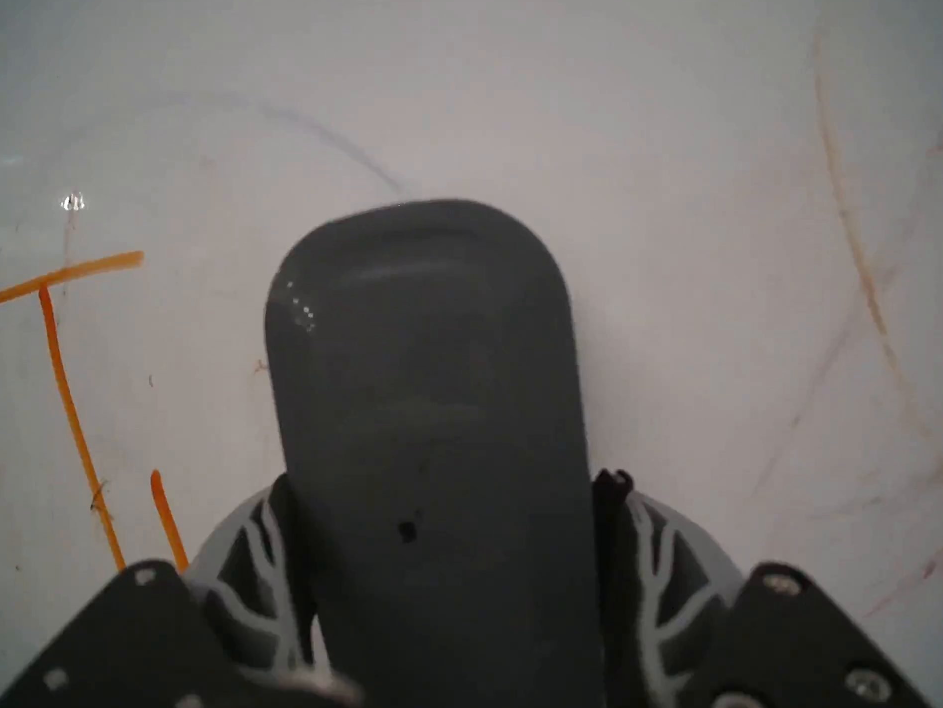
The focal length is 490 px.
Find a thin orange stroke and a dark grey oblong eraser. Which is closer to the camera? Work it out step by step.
Thin orange stroke: pixel (157, 484), depth ≈ 12.9 cm
Dark grey oblong eraser: pixel (423, 351), depth ≈ 8.1 cm
Depths: 8.1 < 12.9
Closer to the camera: dark grey oblong eraser
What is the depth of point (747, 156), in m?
0.09
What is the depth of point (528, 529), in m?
0.09
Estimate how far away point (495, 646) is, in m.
0.09
